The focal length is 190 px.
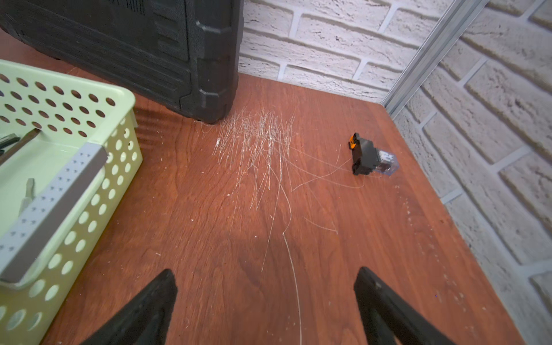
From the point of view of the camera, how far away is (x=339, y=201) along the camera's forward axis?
25.4 cm

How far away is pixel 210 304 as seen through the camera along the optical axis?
0.522 feet

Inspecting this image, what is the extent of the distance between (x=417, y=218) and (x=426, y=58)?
0.349 meters

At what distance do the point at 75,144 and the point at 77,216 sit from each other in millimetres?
130

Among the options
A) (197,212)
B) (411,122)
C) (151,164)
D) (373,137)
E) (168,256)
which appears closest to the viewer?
(168,256)

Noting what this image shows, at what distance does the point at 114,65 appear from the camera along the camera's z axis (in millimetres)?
253

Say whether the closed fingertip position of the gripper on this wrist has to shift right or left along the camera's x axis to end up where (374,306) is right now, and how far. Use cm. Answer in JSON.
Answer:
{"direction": "right", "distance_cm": 4.3}

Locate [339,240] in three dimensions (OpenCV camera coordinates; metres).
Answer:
(0.081, 0.074, 0.220)

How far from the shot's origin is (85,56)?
260 mm

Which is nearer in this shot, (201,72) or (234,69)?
(201,72)

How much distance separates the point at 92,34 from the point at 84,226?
22.3cm

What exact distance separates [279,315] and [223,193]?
123 mm

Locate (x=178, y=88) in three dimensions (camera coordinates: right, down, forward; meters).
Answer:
(-0.113, -0.096, 0.242)

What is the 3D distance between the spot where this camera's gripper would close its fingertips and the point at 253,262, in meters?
0.096

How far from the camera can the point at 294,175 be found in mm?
262

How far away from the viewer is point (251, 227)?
205mm

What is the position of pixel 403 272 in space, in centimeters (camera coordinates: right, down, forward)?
(15.1, 10.6, 21.5)

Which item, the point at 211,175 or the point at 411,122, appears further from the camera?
the point at 411,122

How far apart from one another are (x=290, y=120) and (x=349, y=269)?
0.226 meters

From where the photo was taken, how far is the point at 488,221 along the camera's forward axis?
295mm

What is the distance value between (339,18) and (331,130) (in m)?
0.218

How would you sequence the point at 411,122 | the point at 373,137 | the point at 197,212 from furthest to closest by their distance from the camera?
the point at 411,122
the point at 373,137
the point at 197,212

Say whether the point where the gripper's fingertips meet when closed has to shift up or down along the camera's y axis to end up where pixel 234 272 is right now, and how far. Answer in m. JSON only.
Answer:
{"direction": "down", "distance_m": 0.036}

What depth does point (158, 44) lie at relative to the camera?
0.210 metres

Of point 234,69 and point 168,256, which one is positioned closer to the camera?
point 168,256

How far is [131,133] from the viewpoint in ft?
0.595

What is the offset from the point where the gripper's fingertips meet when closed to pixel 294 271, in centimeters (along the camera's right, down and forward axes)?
(2.5, 4.2, 9.3)
